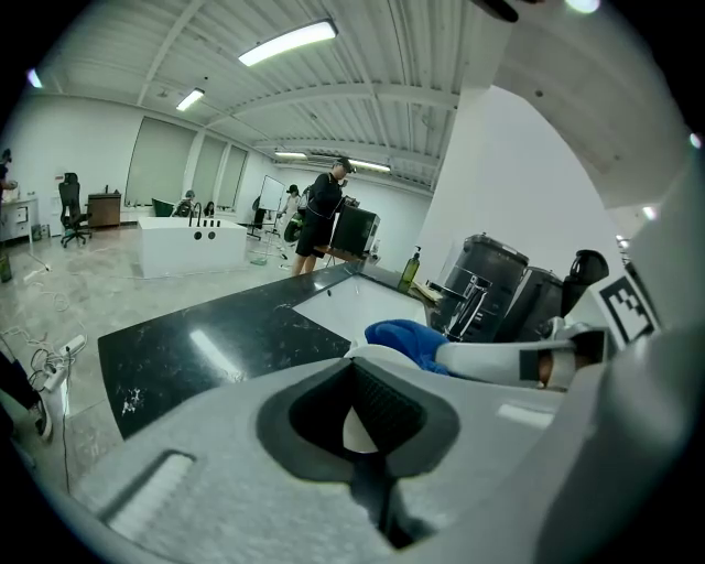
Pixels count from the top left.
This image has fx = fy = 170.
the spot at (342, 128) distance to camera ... 2.70 m.
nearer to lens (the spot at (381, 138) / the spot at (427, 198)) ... The spot at (381, 138).
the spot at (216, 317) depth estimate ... 0.21 m.
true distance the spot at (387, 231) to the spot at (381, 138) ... 2.41 m.
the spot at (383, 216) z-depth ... 4.54 m.
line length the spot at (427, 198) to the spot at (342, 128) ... 2.85 m.
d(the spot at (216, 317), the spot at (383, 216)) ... 4.84 m.
